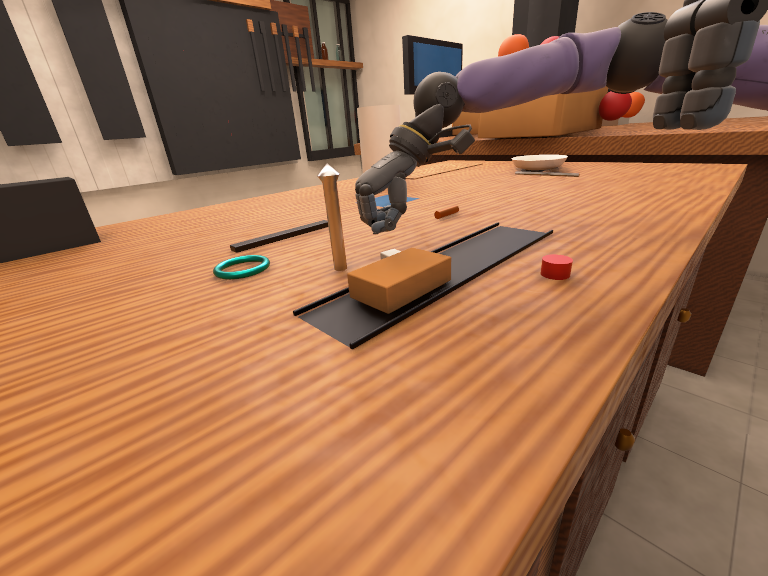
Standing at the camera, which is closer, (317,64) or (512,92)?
(512,92)

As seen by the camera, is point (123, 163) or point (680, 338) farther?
point (123, 163)

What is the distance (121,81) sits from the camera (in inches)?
116.93

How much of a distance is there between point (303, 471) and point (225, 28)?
432.7 cm

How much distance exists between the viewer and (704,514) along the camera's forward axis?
3.631ft

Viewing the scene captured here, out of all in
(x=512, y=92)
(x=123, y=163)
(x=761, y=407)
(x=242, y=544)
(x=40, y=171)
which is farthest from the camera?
(x=123, y=163)

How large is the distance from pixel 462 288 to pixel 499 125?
66.81 inches

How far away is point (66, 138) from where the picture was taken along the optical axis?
2.90 metres

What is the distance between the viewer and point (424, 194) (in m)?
1.06

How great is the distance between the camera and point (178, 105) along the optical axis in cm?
324.3

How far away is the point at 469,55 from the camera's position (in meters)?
3.51

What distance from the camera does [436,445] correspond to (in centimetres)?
23.2

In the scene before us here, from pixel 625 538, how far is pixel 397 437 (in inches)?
50.31

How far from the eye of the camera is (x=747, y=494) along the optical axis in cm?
115.4

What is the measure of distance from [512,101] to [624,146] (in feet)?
4.57

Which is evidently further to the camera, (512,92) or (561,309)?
(512,92)

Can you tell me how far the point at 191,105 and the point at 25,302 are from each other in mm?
3561

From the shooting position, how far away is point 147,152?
3307 mm

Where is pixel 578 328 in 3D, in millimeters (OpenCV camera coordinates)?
(193, 40, 346)

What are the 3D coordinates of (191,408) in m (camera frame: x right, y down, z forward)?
(-0.155, 0.097, 0.280)

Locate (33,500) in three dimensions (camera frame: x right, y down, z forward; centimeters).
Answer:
(-21.7, 13.1, 21.6)

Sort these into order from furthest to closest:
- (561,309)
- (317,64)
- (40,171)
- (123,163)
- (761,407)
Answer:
(317,64) > (123,163) > (40,171) > (761,407) > (561,309)

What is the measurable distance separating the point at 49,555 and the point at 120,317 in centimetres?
31.5
